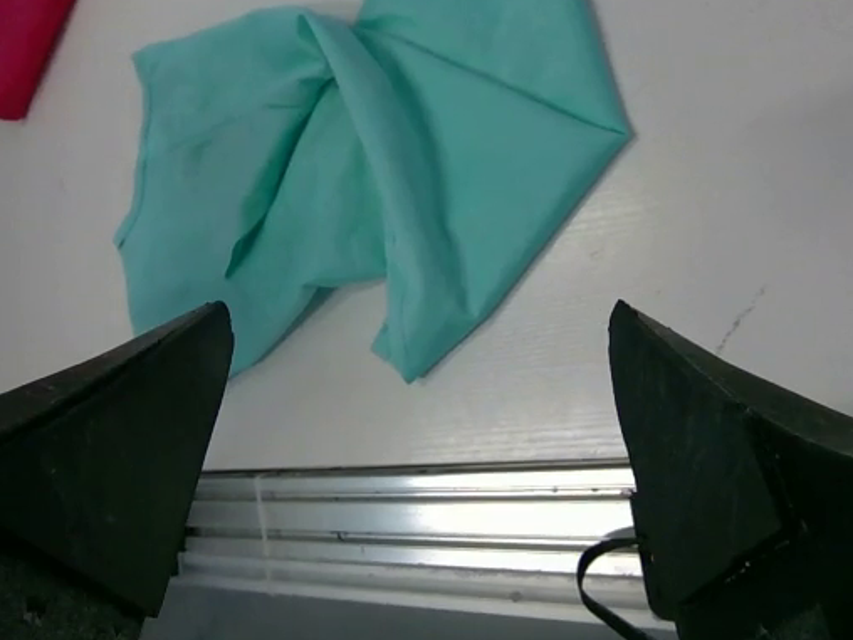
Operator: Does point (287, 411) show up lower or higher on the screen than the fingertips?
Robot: Lower.
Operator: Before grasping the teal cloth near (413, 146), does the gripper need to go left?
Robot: Yes.
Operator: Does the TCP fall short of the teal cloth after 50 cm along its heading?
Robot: No.
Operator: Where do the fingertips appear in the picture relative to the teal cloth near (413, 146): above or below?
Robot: Below.
